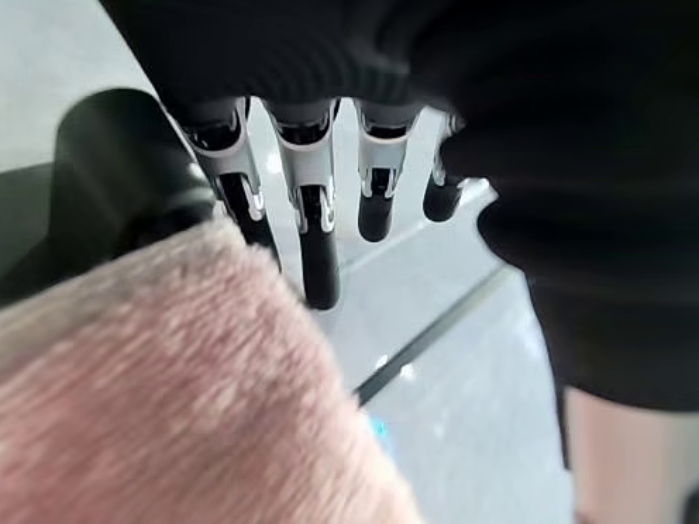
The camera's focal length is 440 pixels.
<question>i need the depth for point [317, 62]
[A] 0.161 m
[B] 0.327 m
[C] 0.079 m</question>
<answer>C</answer>
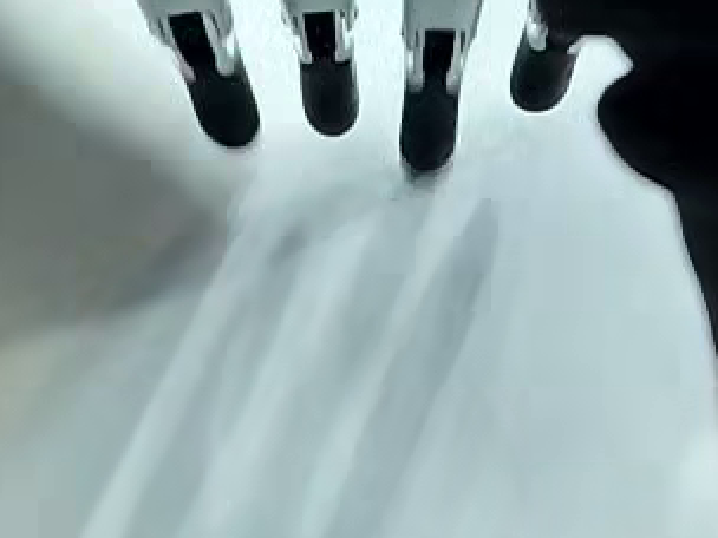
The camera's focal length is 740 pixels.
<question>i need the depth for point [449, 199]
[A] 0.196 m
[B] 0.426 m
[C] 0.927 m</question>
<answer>A</answer>
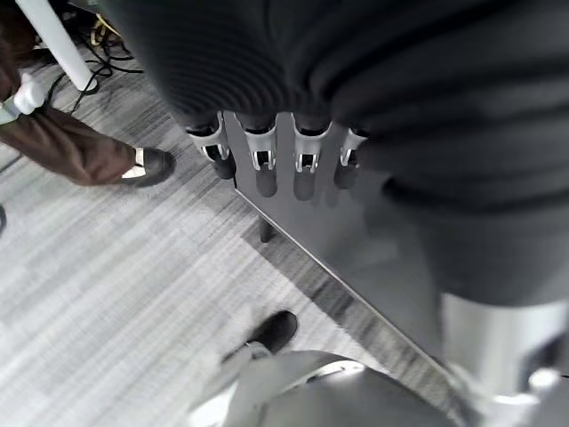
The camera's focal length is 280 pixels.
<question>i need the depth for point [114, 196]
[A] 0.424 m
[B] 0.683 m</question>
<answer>B</answer>
